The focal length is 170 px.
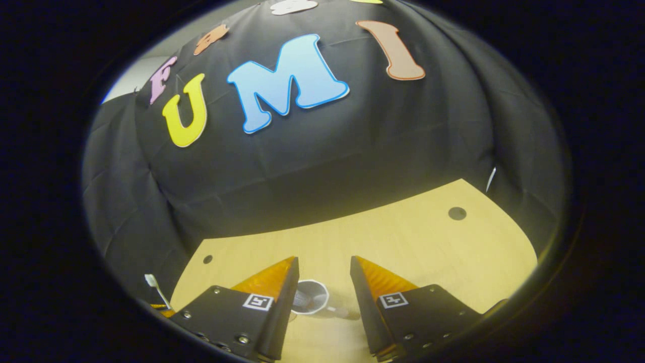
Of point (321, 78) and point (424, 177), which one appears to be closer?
point (321, 78)

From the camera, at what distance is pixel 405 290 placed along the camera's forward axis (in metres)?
0.074

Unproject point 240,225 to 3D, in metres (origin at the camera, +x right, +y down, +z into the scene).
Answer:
(-0.366, 0.198, 0.626)

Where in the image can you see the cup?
[310,297]

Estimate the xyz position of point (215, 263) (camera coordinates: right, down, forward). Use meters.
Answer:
(-0.384, 0.315, 0.412)

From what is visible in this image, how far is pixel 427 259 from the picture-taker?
24.3 cm

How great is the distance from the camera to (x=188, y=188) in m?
0.558

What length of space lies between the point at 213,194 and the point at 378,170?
0.649 metres

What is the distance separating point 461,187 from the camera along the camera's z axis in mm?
380

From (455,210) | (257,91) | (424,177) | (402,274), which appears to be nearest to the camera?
(402,274)

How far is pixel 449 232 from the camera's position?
0.272 metres

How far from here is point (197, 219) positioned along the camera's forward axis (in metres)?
0.638

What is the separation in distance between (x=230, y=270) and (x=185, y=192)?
0.505m

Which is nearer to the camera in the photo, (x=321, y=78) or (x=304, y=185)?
(x=321, y=78)

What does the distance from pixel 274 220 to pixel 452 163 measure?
2.287ft

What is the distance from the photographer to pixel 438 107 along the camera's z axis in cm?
35.5

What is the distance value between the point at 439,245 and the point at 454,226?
0.077 meters

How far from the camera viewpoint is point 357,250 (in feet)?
1.127
